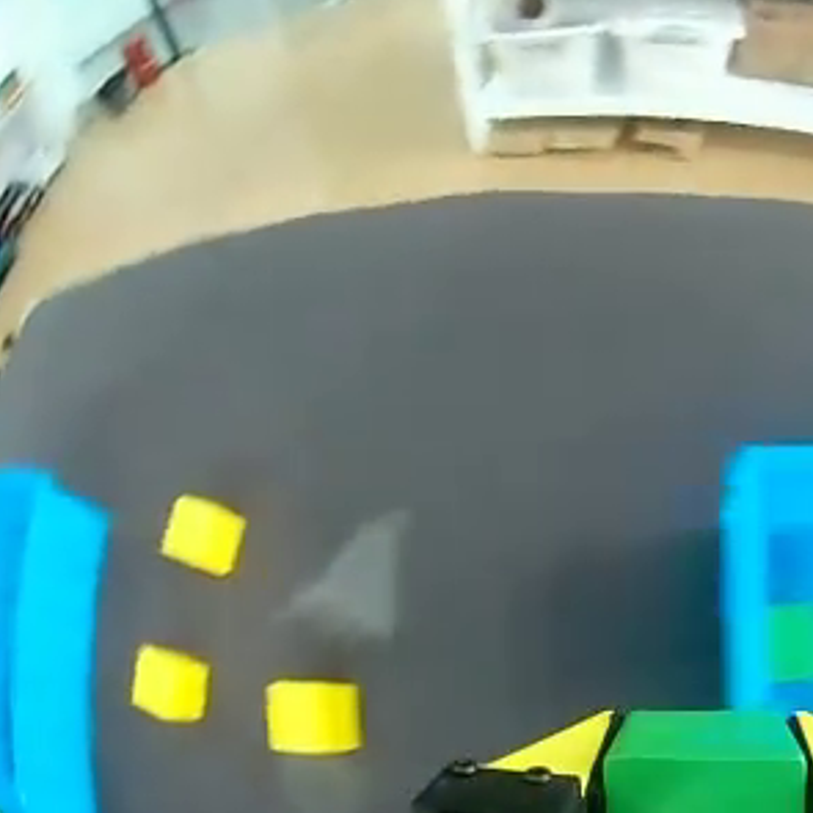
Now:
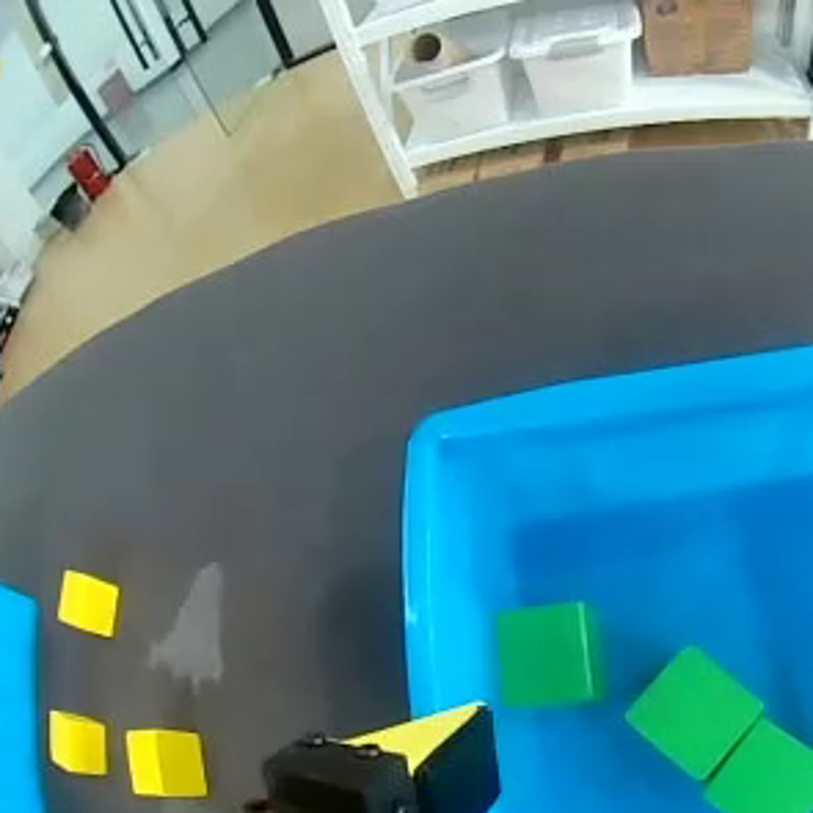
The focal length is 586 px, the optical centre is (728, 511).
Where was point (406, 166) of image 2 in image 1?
[481, 115]
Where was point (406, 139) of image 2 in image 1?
[485, 88]
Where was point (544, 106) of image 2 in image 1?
[631, 85]
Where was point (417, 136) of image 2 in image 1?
[498, 88]
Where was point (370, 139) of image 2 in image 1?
[449, 81]
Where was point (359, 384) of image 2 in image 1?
[569, 368]
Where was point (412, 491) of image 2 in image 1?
[738, 505]
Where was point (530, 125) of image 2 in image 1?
[613, 100]
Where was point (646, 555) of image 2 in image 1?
out of view
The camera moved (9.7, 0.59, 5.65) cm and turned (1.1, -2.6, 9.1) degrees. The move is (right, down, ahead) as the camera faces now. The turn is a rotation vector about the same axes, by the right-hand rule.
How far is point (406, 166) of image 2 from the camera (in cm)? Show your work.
Same point in image 1: (481, 115)
Lens distortion: too large to triangulate
Depth ~ 112.4 cm
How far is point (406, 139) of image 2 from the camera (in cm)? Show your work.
Same point in image 1: (485, 88)
Lens distortion: too large to triangulate
Depth ~ 109.1 cm
